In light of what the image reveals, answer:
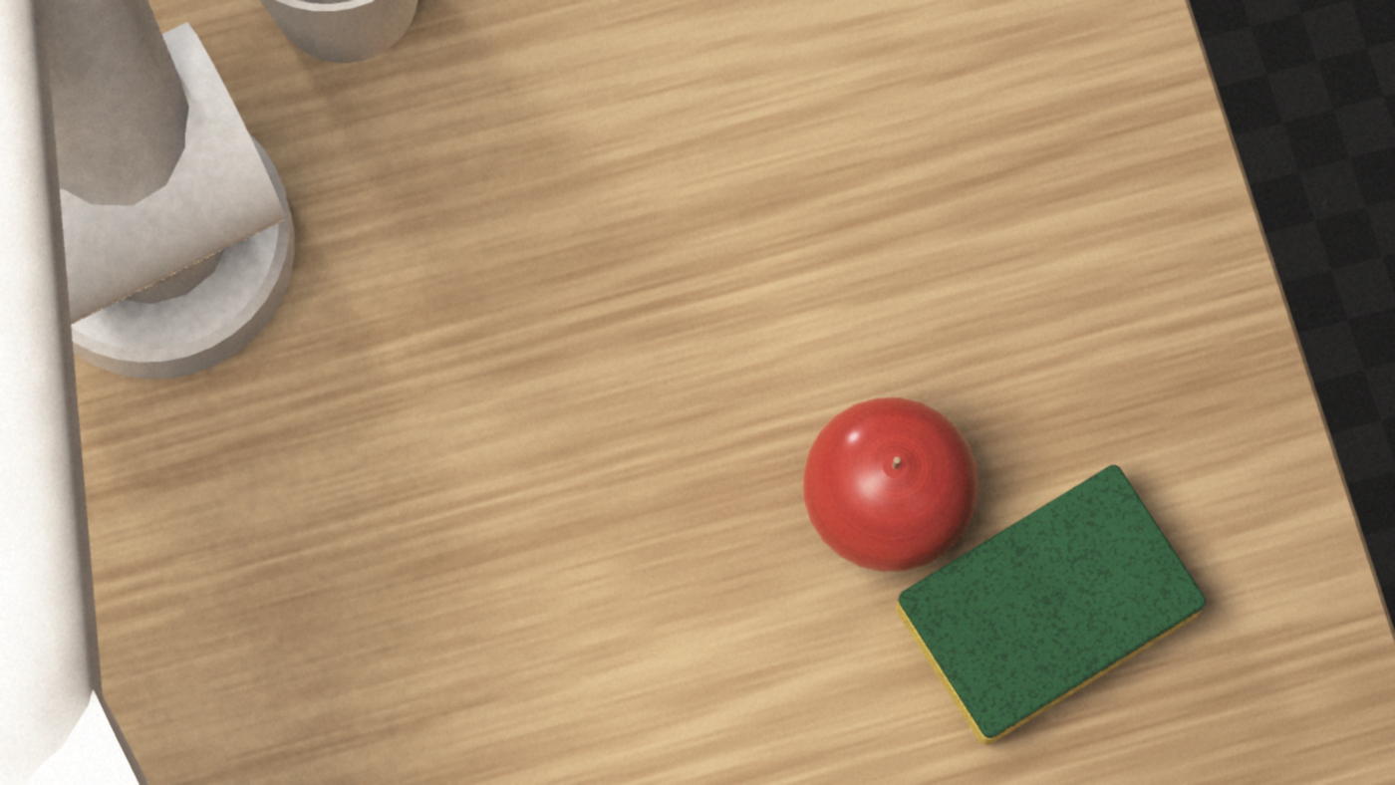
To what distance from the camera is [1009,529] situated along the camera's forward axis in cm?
164.2

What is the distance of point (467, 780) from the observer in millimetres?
1638

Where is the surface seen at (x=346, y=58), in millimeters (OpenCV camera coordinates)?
(-146, -139, 1702)

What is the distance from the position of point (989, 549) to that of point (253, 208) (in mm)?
324

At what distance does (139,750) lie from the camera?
1640 mm

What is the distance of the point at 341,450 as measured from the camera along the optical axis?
1671 mm

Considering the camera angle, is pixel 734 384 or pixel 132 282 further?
pixel 734 384

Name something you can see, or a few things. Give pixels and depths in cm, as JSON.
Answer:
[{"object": "sponge", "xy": [1049, 604], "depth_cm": 163.4}]

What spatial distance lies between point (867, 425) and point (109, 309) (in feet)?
1.013

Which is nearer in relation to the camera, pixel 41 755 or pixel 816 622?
pixel 41 755

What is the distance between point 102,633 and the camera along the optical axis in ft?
5.417

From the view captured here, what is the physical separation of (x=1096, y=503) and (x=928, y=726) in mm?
112

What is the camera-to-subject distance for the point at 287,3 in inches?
63.43

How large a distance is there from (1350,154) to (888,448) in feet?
3.257

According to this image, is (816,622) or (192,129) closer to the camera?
(192,129)

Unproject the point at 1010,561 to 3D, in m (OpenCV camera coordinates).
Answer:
(0.125, 0.067, 1.639)

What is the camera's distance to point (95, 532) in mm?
1661

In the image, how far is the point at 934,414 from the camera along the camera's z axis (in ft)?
5.330
